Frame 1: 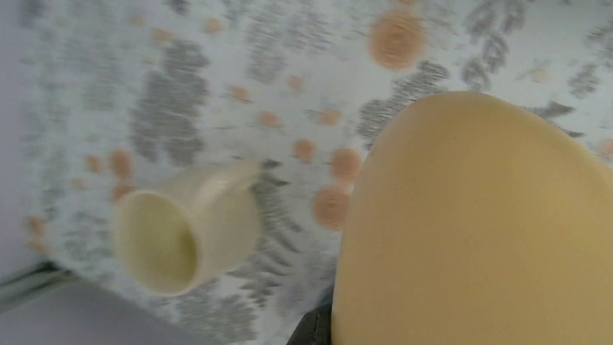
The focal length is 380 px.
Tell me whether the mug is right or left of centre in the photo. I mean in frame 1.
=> left
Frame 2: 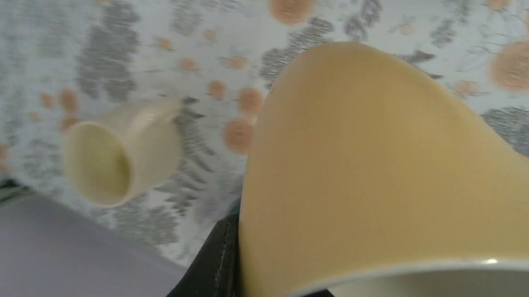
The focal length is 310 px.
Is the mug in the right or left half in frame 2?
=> left
